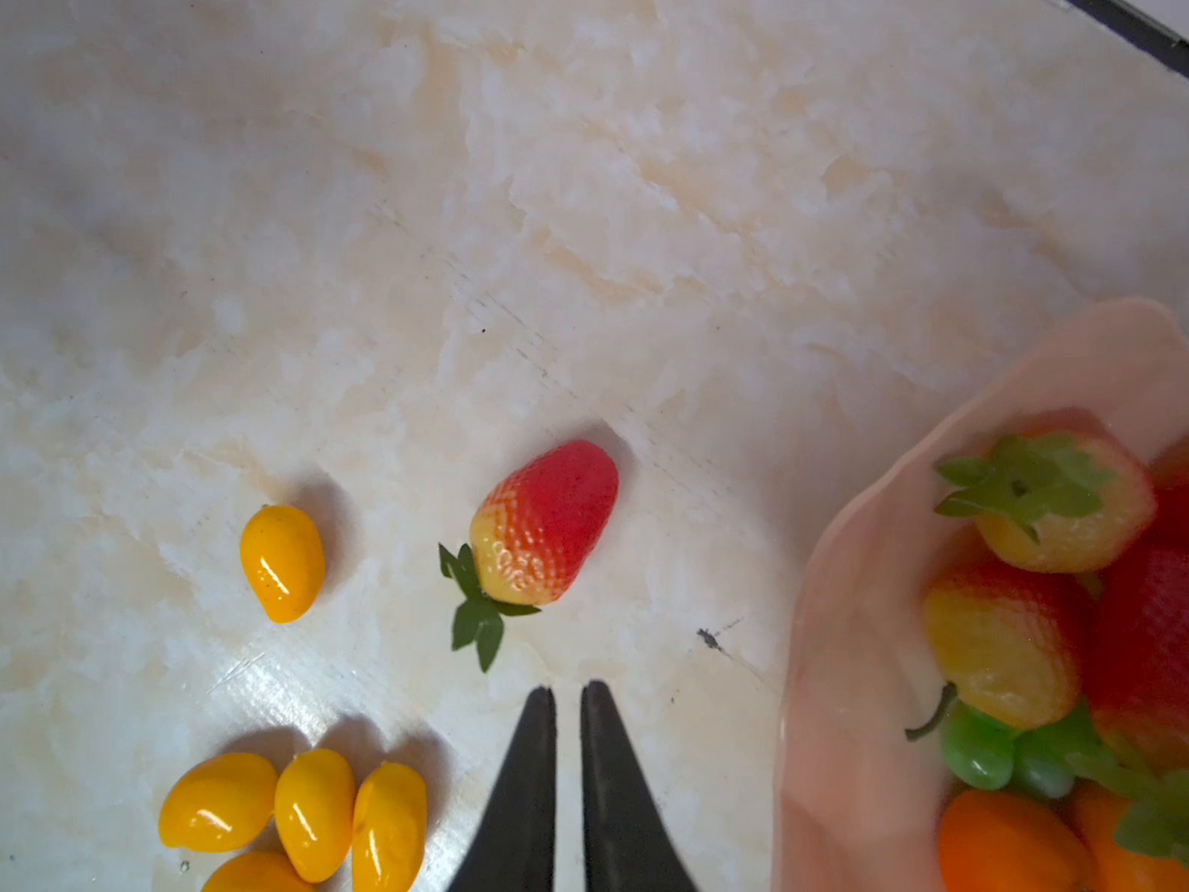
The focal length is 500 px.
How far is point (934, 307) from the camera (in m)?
0.20
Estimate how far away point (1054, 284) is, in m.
0.20
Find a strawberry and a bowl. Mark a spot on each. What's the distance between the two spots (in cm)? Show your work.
Strawberry: pixel (1061, 501), depth ≈ 13.2 cm
Bowl: pixel (1116, 368), depth ≈ 14.3 cm
Offset in the image plane ≈ 4.3 cm
Depth offset = 14.3 - 13.2 = 1.1 cm
Straight-line distance = sqrt(offset in the image plane^2 + depth offset^2) = sqrt(4.3^2 + 1.1^2) = 4.4 cm
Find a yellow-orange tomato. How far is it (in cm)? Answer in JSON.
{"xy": [280, 548], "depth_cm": 17.6}
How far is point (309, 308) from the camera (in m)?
0.21
